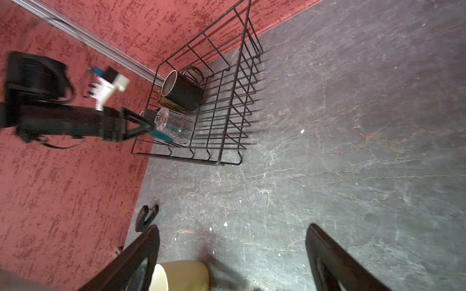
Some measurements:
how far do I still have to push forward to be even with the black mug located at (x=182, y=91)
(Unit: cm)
41.8 centimeters
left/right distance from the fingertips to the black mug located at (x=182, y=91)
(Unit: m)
0.142 meters to the left
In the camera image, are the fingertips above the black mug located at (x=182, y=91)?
no
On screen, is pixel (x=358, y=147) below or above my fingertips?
above
